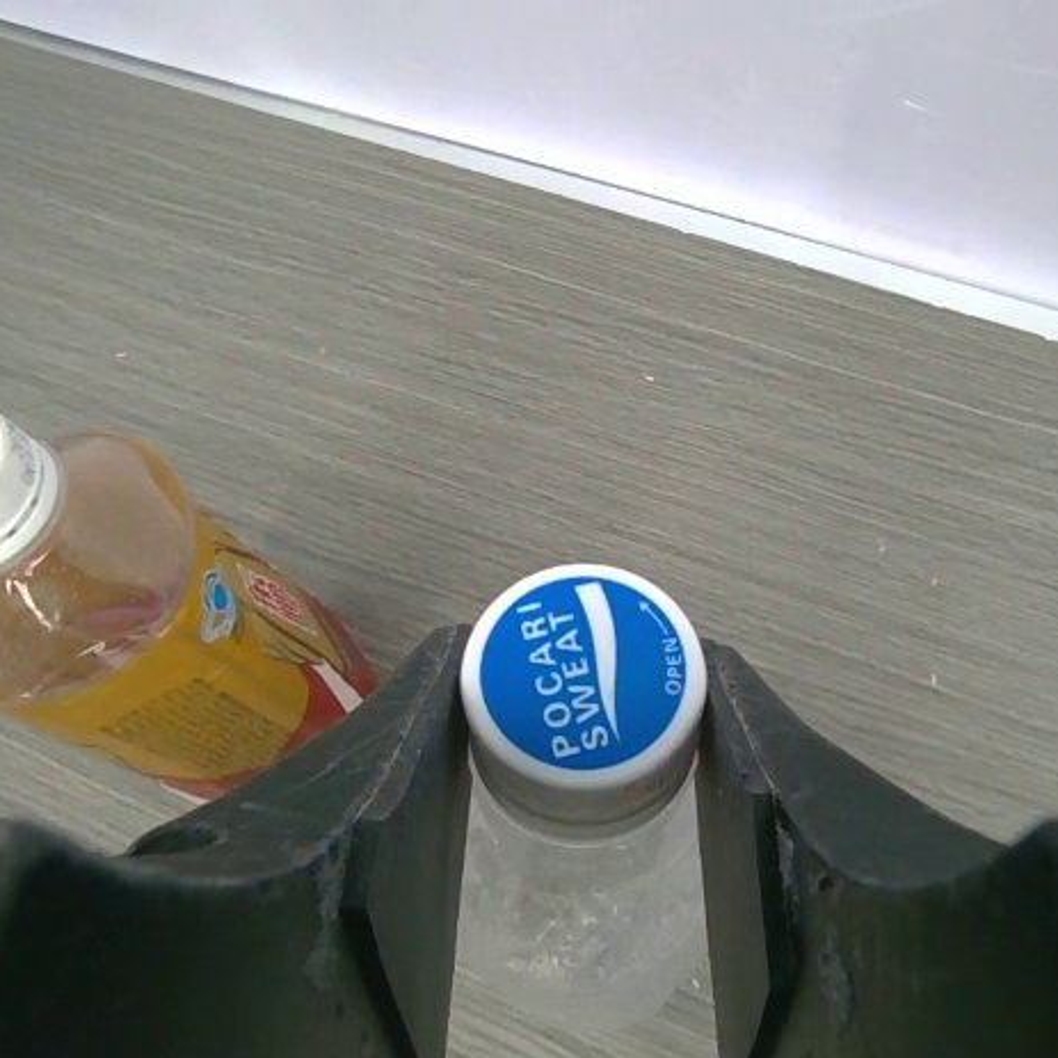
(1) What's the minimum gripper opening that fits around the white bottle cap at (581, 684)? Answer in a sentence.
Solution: I'd estimate 2.9 centimetres.
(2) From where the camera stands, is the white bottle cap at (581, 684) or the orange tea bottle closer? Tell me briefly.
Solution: The white bottle cap.
